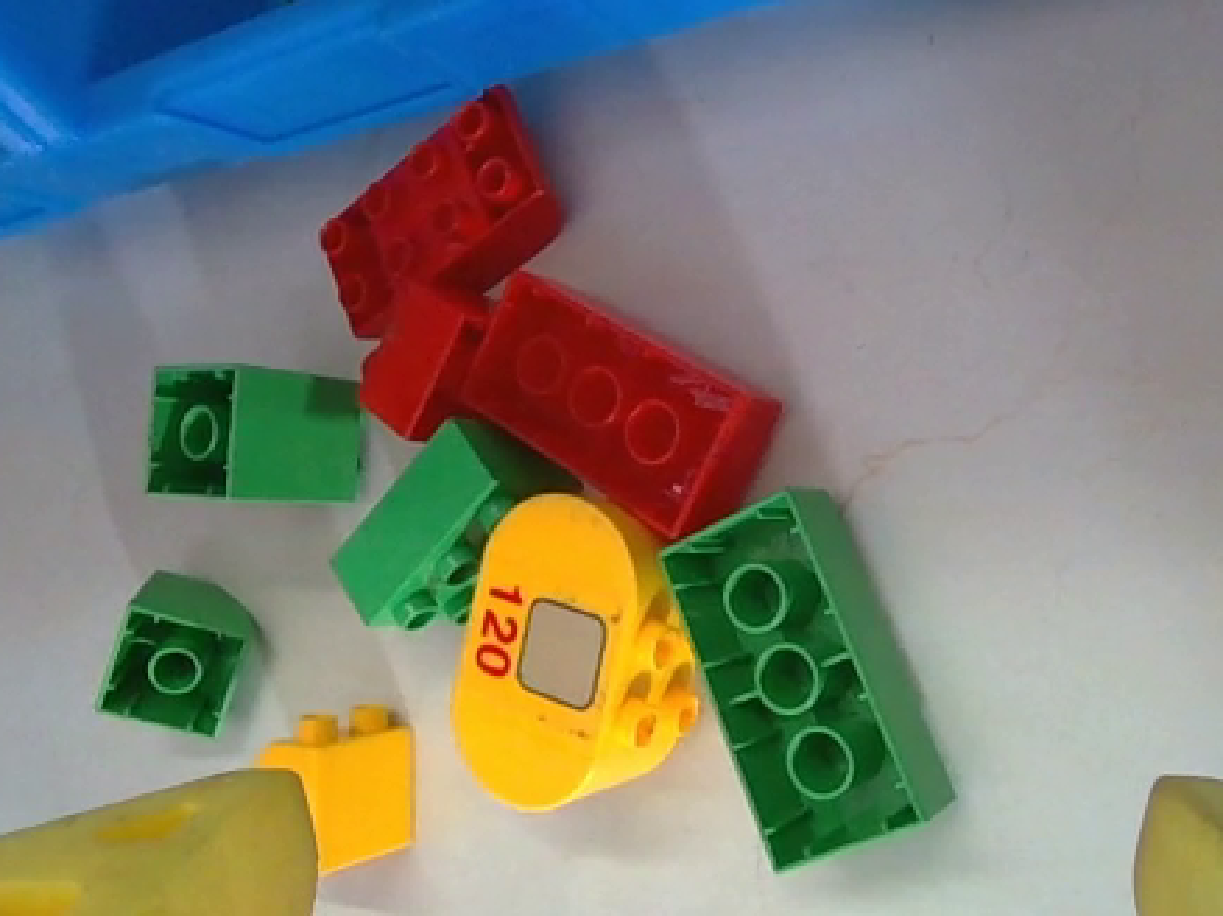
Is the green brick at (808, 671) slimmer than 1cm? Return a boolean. false
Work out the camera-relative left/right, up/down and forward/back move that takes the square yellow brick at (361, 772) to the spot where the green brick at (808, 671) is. right: 10.1cm, then up: 3.4cm, then back: 4.7cm
